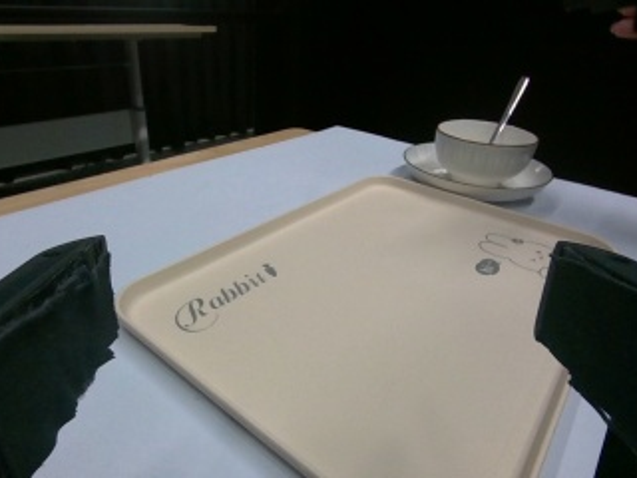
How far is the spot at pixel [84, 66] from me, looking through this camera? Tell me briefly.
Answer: Maybe 69.3 inches.
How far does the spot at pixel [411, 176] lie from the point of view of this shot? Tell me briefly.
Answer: 23.2 inches or so.
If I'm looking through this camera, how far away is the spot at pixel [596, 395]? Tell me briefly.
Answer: Looks like 3.2 inches.
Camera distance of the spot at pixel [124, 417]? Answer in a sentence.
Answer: The spot at pixel [124, 417] sits about 8.6 inches away.
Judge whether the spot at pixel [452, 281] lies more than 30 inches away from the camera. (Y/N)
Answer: N
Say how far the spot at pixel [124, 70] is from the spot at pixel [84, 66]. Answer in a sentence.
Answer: I get 7.9 inches.
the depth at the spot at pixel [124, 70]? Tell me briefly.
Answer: About 75.9 inches from the camera.
